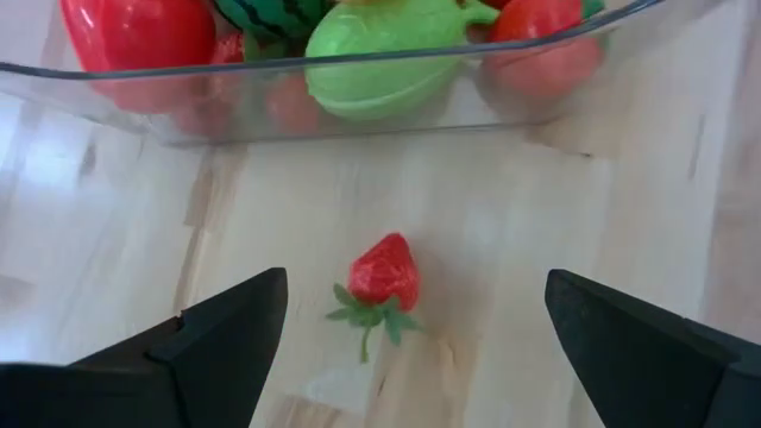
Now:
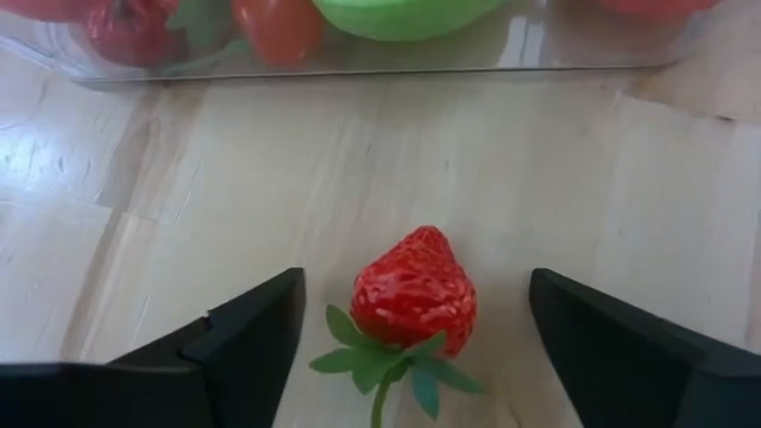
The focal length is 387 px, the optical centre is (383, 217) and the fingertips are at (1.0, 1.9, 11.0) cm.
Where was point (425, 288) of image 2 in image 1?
[388, 272]
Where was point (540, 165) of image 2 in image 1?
[467, 189]
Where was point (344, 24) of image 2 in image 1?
[336, 111]
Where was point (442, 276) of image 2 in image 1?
[398, 265]
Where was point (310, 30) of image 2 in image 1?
[315, 113]
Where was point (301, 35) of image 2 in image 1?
[309, 116]
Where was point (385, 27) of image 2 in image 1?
[362, 112]
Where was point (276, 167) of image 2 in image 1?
[298, 195]
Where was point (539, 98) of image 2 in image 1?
[467, 146]
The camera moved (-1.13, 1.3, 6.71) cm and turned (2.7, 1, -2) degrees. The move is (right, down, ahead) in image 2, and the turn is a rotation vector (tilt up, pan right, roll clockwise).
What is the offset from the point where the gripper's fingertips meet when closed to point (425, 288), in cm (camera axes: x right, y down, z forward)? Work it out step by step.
Same point in image 1: (388, 272)
Lens distortion: small
Corrected for the turn = (388, 272) rotated by (-2.7, -1, 2) degrees = (379, 291)
Shift in x = 379 - 425 = -46 px
Pixels from centre = 379 - 383 = -4 px
Depth = (focal length * move right - pixels from centre * move ahead) / shift = (387 * (-1.13) - (-4) * 6.71) / (-46) = (-437.31 - (-26.84)) / (-46) = -410.47 / (-46) = 8.9 cm
Right of the camera = (x - centre x) * depth / focal length = (425 - 383) * 8.9 / 387 = 1.0 cm
Down from the camera = (y - centre y) * depth / focal length = (288 - 217) * 8.9 / 387 = 1.6 cm
From the fingertips = (right, down, depth) - fingertips = (1.0, 1.6, 8.9) - (1.0, 1.9, 11.0) = (0.0, -0.3, -2.1) cm
Between the fingers? yes
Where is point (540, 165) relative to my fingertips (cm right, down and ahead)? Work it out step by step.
Same point in image 1: (467, 189)
Lens distortion: small
Corrected for the turn = (467, 189) rotated by (-2.7, -1, 2) degrees = (460, 210)
Shift in x = 460 - 540 = -80 px
Pixels from centre = 460 - 383 = 77 px
Depth = (focal length * move right - pixels from centre * move ahead) / shift = (387 * (-1.13) - 77 * 6.71) / (-80) = (-437.31 - 516.67) / (-80) = -953.98 / (-80) = 11.9 cm
Right of the camera = (x - centre x) * depth / focal length = (540 - 383) * 11.9 / 387 = 4.8 cm
Down from the camera = (y - centre y) * depth / focal length = (165 - 217) * 11.9 / 387 = -1.6 cm
From the fingertips = (right, down, depth) - fingertips = (4.8, -1.6, 11.9) - (1.0, 1.9, 11.0) = (3.8, -3.5, 0.9) cm
Between the fingers? no
